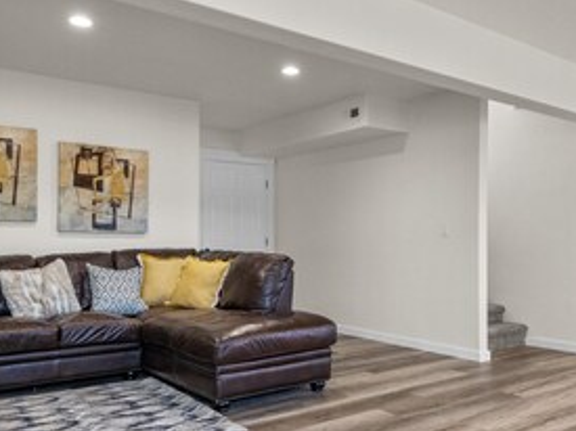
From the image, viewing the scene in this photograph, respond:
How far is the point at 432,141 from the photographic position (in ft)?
17.1

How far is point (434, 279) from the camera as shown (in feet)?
16.7

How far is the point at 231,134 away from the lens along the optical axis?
6995 mm

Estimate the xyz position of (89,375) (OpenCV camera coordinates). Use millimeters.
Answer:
(-1413, 1166, 3983)

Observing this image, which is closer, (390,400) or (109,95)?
(390,400)

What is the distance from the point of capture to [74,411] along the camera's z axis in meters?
3.41

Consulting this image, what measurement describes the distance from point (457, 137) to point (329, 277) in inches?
91.0

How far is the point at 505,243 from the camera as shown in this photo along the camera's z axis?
5.80 m

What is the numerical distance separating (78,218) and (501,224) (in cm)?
432

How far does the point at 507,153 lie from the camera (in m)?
5.88

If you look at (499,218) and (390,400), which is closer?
(390,400)

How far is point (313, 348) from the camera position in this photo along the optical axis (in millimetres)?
3687

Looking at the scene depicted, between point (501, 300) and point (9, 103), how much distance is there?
201 inches

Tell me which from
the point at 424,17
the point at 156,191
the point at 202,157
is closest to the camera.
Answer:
the point at 424,17

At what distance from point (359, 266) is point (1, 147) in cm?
360

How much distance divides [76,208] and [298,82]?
7.49 ft

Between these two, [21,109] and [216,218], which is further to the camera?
[216,218]

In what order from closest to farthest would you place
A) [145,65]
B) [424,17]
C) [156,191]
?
[424,17] < [145,65] < [156,191]

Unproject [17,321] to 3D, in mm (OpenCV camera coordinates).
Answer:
(-1832, 738, 3850)

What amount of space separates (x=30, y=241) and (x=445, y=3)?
3844 millimetres

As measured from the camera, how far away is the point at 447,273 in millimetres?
4968

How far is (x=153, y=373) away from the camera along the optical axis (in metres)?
4.09

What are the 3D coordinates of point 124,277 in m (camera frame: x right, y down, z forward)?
(-1.34, 0.53, 4.64)
